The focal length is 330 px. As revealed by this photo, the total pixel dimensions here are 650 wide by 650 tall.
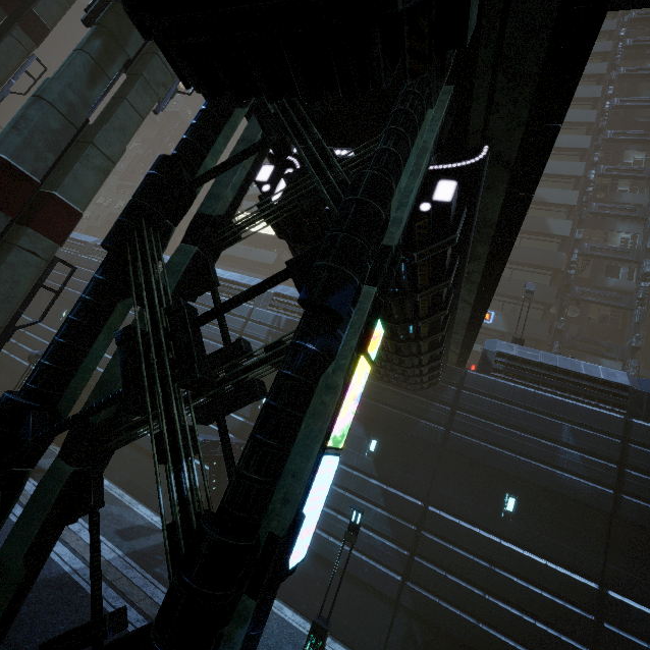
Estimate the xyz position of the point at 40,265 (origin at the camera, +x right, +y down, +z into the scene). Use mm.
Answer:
(-7569, -1589, 8676)

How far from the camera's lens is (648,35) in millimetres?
33562

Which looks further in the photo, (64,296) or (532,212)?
(532,212)

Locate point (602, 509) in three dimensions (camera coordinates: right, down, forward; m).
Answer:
(10.04, 6.68, 11.78)

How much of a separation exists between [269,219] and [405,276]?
2434 mm

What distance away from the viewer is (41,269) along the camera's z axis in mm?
8715

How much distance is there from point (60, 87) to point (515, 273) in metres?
28.0

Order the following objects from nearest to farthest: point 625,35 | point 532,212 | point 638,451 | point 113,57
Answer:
1. point 113,57
2. point 638,451
3. point 532,212
4. point 625,35

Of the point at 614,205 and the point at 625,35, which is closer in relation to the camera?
the point at 614,205

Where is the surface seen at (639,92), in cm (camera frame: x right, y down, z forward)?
(3040, -2252, 3149)

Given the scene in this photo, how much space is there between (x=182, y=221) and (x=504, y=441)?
189 ft

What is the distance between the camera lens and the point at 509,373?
48.8 feet

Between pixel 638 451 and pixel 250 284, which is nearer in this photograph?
pixel 638 451

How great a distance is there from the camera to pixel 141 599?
10.7 m

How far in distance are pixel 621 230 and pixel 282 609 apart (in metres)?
35.8

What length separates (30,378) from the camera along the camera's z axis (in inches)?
127

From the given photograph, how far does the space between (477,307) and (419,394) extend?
676 centimetres

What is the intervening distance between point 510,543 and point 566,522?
2.17m

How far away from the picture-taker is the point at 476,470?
1347 centimetres

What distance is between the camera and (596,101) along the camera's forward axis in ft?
96.6

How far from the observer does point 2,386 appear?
23.4 meters

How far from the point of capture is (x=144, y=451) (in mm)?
18196

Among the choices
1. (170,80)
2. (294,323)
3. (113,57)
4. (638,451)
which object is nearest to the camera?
(113,57)
